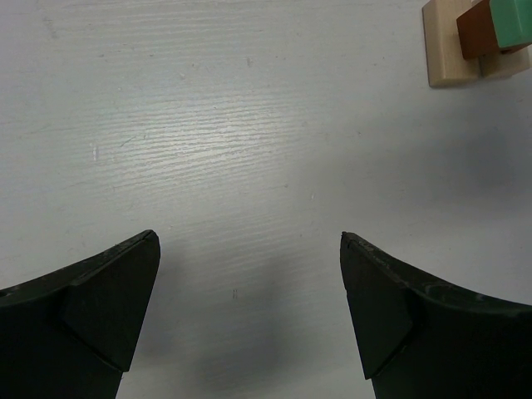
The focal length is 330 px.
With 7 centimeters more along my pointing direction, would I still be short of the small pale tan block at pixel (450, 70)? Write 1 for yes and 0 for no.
1

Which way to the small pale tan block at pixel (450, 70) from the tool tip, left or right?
right

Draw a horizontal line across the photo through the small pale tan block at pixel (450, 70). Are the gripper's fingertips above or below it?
below

